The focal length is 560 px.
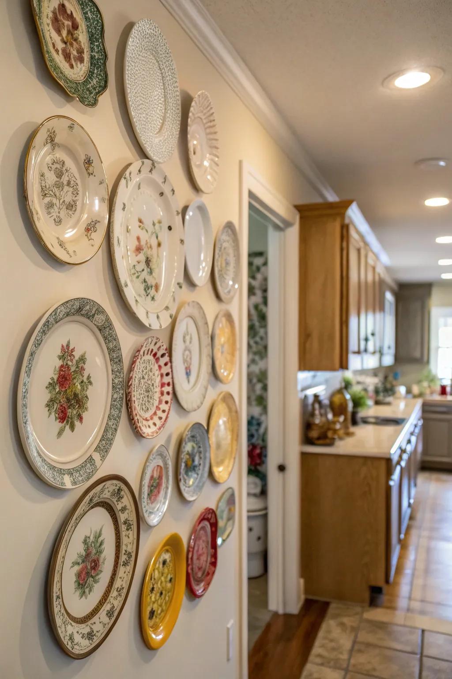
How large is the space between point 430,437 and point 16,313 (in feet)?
21.8

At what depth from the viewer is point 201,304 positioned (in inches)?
69.2

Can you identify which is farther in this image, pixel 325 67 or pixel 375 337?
pixel 375 337

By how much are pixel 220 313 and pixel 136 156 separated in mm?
671

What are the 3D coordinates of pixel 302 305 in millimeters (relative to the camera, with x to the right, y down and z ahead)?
(420, -185, 3045)

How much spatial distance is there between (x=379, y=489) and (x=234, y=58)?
2.27 metres

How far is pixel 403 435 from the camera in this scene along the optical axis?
12.6 feet

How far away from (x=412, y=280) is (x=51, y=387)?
7167mm

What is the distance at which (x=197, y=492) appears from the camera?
5.53 feet

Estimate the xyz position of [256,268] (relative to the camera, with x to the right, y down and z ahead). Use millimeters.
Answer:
(212, -490, 3840)

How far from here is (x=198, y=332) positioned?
5.65ft

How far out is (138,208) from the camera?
1.34 meters

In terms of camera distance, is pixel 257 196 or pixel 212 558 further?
pixel 257 196

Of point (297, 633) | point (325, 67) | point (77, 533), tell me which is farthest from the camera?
point (297, 633)

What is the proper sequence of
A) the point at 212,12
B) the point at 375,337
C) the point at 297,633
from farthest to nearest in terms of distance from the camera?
the point at 375,337 → the point at 297,633 → the point at 212,12

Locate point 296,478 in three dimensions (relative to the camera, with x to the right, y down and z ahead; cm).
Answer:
(38, 75, 301)

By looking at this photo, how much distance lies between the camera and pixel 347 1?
5.16 feet

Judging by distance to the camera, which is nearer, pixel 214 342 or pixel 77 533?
pixel 77 533

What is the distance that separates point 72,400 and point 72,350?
10 cm

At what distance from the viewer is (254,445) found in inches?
147

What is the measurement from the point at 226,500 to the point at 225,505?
2 cm

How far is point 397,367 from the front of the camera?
7.83 m

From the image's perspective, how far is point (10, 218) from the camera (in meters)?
0.93
